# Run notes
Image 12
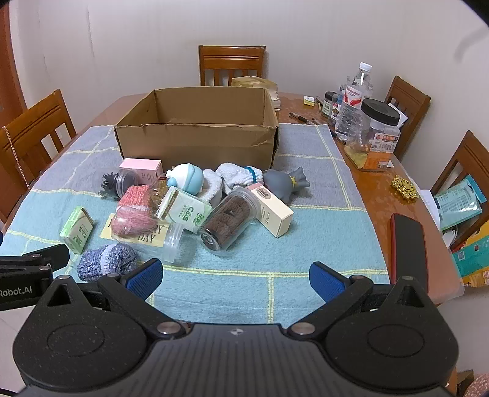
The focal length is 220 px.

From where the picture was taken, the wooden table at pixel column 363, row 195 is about 400 mm away.
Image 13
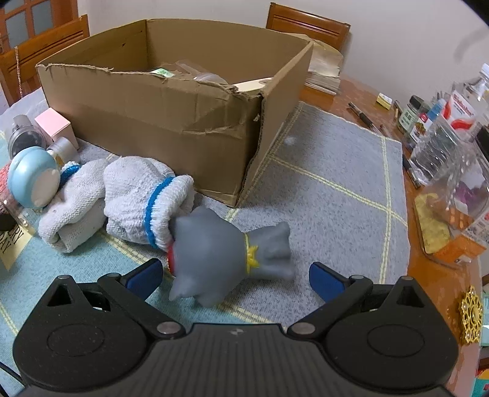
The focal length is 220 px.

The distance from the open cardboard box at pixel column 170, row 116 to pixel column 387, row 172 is 268 mm.
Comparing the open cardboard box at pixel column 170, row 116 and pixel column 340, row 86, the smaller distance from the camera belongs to the open cardboard box at pixel column 170, row 116.
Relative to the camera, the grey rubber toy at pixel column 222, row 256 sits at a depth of 124 mm.
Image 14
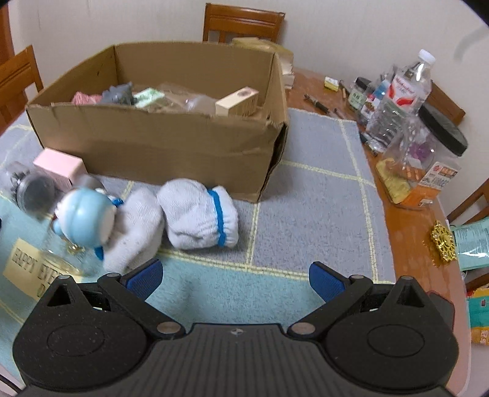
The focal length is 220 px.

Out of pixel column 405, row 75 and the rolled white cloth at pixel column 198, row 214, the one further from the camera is pixel column 405, row 75.
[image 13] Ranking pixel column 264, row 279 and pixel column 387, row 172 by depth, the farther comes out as pixel column 387, row 172.
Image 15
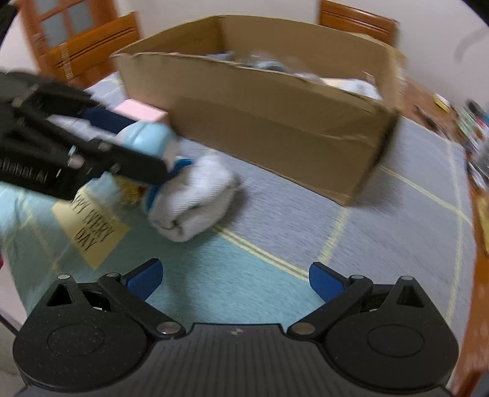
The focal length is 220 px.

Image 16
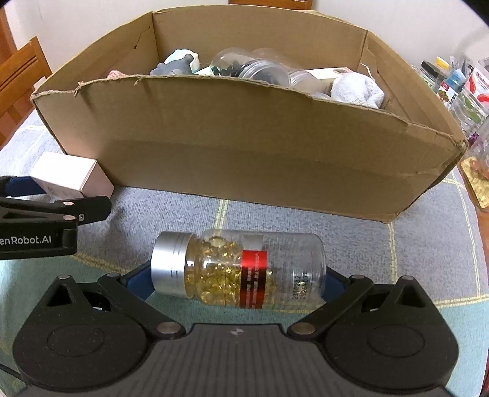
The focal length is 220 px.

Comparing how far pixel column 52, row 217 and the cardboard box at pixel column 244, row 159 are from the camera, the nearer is pixel column 52, row 217.
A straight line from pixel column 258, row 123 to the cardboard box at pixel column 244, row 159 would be 30 mm long.
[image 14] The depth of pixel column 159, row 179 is 236 mm.
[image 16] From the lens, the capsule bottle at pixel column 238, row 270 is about 110 mm away.
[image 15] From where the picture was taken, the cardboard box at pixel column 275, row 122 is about 156 mm away.
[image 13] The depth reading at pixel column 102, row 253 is 155 mm.
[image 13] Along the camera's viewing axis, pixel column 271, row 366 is 42 mm out.
